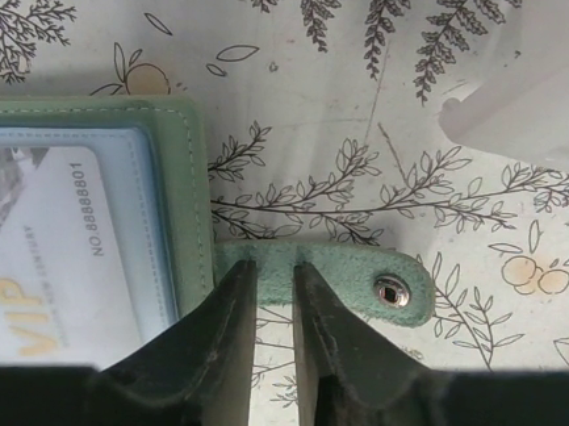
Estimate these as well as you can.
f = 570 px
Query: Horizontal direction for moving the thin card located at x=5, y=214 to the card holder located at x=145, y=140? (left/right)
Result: right
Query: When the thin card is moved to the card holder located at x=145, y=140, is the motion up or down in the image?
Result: up
